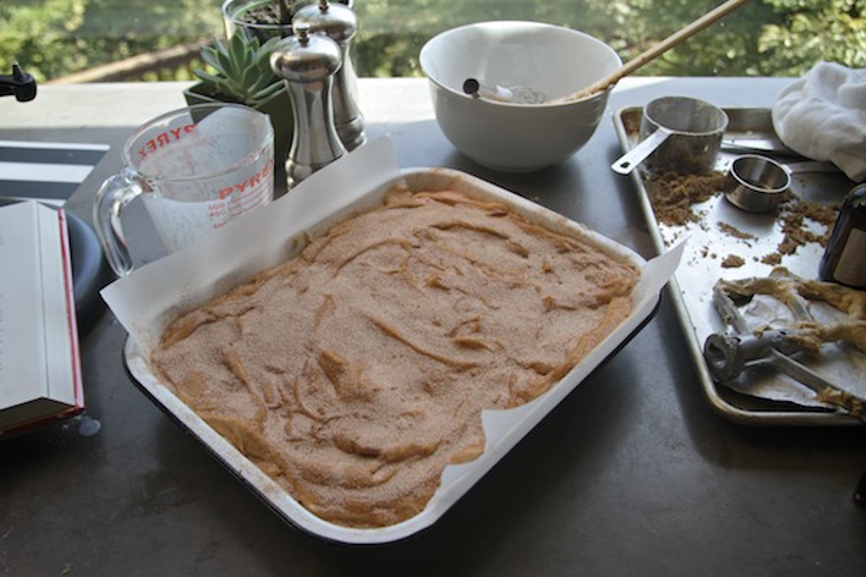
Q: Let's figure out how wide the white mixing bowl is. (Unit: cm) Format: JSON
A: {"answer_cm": 19.7}
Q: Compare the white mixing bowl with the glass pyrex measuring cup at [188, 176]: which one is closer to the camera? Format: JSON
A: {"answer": "glass pyrex measuring cup"}
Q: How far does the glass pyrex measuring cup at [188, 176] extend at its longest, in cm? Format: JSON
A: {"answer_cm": 19.2}
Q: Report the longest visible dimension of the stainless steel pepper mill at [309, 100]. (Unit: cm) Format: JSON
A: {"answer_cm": 14.5}
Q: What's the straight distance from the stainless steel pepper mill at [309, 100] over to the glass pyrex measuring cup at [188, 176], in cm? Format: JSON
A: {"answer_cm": 15.1}
